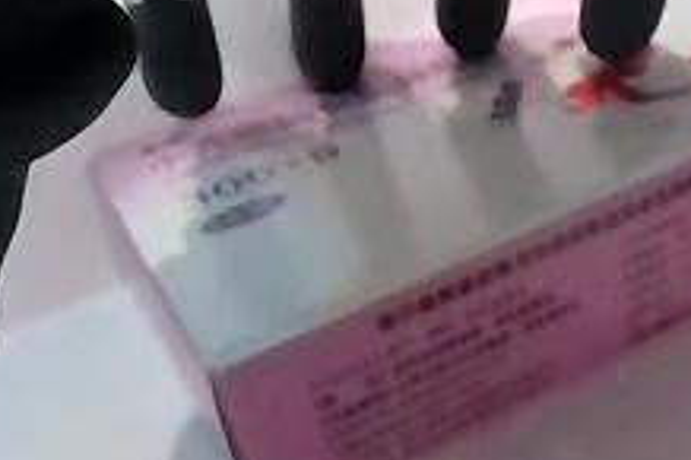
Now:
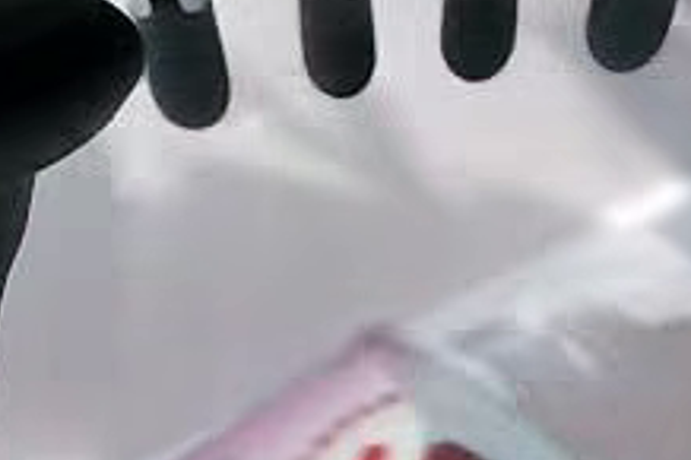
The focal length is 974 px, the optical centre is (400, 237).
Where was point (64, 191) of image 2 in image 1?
out of view
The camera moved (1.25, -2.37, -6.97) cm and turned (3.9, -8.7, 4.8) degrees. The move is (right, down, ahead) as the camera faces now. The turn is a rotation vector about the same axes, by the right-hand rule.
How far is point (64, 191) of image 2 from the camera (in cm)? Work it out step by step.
In image 1: out of view, so can't triangulate
Estimated depth ~ 23.6 cm
